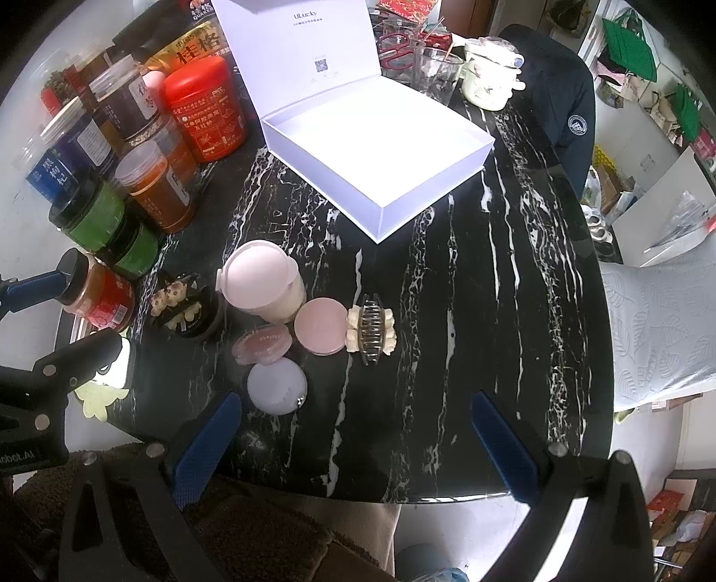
[INFO] the point at (208, 317) ↔ the point at (482, 420) distance (cm): 24.5
[INFO] the point at (495, 226) depth from viewpoint (cm): 30.7
[INFO] point-to-point distance the point at (358, 240)–the point at (344, 283) (cm): 5.3
[INFO] distance between the point at (350, 346) and the point at (336, 203) (cm): 17.4
